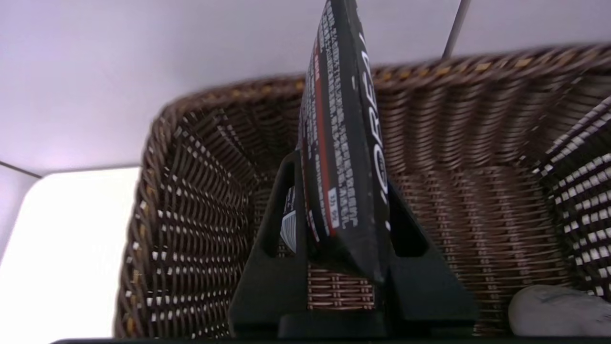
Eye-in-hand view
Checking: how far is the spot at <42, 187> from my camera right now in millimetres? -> 330
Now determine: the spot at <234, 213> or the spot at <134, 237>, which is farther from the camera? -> spot at <234, 213>
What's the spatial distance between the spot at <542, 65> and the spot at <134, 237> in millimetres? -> 240
